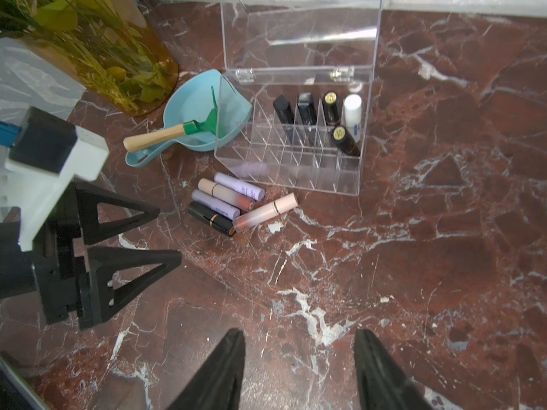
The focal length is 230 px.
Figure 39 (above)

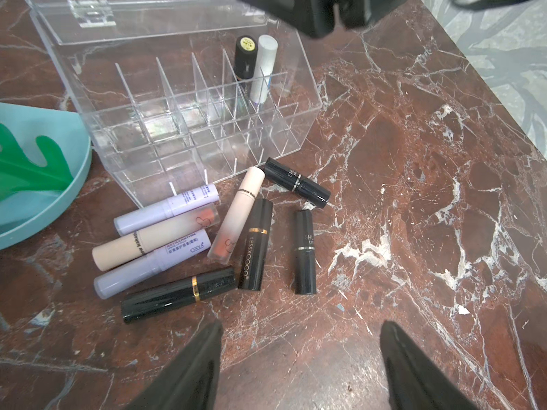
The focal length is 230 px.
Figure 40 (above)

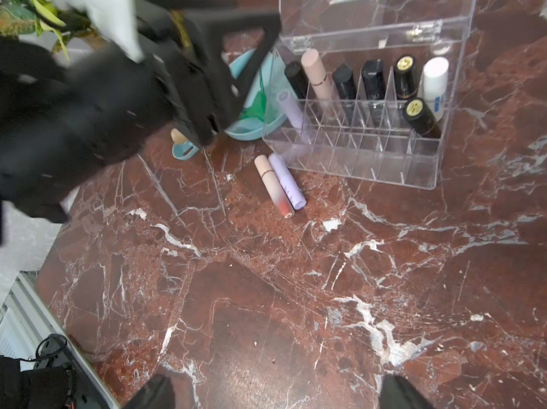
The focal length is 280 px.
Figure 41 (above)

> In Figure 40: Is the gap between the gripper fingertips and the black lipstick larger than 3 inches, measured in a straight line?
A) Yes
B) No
A
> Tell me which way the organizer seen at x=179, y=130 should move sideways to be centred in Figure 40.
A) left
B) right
B
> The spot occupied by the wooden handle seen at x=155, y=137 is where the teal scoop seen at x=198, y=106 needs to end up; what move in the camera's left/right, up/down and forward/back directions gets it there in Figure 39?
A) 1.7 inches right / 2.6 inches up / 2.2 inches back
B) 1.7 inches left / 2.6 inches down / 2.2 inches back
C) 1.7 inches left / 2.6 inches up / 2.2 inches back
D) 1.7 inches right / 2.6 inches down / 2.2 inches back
B
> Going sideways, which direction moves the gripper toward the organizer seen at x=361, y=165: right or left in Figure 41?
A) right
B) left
A
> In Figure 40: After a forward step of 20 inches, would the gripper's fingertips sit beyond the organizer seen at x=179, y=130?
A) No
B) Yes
B
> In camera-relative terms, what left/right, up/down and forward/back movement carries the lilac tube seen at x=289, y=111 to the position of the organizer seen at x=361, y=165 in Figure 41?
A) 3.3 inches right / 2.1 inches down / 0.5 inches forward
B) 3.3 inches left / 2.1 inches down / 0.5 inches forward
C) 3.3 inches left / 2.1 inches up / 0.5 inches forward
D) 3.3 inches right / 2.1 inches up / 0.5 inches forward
A
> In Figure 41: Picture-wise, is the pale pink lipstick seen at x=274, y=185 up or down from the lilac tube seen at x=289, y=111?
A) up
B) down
B
